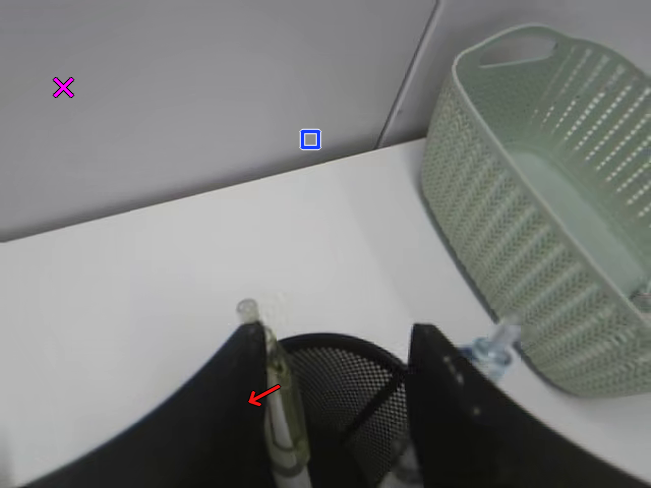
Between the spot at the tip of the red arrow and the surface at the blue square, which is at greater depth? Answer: The surface at the blue square is the farther one.
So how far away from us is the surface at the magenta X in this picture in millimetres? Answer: 212 mm, roughly.
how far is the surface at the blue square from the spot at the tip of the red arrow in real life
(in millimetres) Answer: It's about 244 mm.
